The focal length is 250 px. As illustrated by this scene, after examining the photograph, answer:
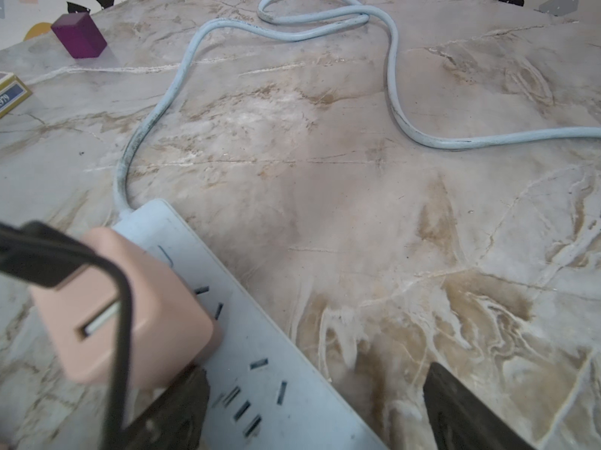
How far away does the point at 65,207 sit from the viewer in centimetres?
18.9

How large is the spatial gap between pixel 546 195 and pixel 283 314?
0.185 m

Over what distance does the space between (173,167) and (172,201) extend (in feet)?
0.104

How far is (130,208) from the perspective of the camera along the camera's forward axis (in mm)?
185

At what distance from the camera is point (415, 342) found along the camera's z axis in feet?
0.400

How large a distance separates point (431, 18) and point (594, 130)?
0.688 feet

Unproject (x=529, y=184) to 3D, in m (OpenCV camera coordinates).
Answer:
(0.158, -0.026, 0.164)

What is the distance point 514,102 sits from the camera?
8.20 inches

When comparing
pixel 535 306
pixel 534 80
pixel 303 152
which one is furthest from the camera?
pixel 534 80

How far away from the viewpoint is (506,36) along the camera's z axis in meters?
0.262

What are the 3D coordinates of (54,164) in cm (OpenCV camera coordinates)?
(-19.4, -4.5, 21.5)

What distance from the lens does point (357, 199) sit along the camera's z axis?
17.1 cm

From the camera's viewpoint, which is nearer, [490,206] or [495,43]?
[490,206]

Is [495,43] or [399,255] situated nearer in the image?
[399,255]

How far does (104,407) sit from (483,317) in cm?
19.1

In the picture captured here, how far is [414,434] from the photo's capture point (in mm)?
103

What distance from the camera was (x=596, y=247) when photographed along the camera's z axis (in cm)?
13.7

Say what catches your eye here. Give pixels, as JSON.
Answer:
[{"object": "USB plug", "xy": [14, 253]}, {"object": "pink adapter", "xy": [138, 312]}]
